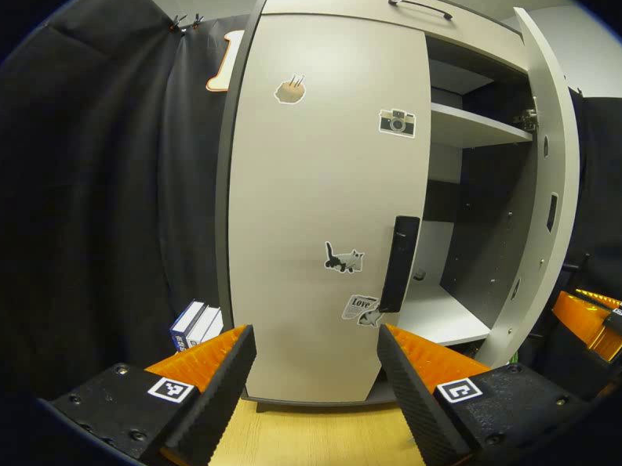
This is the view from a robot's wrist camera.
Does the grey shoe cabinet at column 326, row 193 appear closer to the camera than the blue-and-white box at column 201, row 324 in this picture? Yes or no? yes
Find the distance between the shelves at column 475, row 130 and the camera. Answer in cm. 35 centimetres
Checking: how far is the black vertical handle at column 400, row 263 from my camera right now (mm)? 284 millimetres
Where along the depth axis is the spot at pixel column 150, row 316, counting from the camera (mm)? 707 millimetres
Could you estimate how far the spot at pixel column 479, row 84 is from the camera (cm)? 38 centimetres
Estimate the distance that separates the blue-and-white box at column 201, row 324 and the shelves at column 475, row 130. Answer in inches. 28 inches
